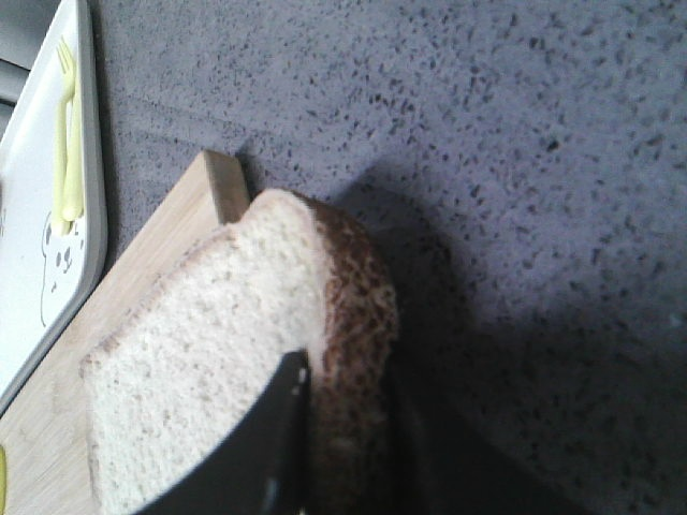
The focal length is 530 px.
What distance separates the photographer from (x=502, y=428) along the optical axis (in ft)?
0.383

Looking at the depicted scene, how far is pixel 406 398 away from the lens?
0.295 feet

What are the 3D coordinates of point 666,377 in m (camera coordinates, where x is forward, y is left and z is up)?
(0.096, -0.059, -0.024)

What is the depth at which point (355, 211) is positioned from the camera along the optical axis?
0.161 meters

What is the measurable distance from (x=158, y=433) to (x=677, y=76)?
15.9cm

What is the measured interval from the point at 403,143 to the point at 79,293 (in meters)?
0.231

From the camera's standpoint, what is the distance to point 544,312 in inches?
4.49

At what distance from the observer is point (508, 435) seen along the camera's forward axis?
0.115 m

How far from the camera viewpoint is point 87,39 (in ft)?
1.248

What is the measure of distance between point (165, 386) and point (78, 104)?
28.2cm

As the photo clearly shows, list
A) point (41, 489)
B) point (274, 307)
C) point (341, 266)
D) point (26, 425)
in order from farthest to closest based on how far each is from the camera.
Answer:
1. point (26, 425)
2. point (41, 489)
3. point (274, 307)
4. point (341, 266)

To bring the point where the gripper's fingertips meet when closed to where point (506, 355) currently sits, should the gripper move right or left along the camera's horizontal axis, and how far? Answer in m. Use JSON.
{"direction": "right", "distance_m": 0.034}

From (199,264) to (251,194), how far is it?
2.17 inches

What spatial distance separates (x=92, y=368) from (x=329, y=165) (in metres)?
0.119

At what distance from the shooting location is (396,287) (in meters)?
0.145

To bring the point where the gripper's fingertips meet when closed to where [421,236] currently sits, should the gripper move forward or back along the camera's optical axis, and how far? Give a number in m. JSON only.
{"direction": "forward", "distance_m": 0.025}

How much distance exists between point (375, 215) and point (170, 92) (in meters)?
0.175

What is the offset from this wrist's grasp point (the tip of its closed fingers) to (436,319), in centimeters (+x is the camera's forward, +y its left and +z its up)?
(1.7, -2.1, 1.3)

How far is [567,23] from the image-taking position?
12.1cm

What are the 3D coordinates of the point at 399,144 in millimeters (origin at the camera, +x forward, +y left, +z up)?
(153, -17, 29)

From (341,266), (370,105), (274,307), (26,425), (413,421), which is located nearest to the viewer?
(413,421)

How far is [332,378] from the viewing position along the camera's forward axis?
95 mm

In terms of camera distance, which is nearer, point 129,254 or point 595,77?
point 595,77

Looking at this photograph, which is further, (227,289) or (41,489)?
(41,489)

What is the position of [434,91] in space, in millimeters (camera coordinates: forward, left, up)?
(147, -26, 42)

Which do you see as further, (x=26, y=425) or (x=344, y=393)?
(x=26, y=425)

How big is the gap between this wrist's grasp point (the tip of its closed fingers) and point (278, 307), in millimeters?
27
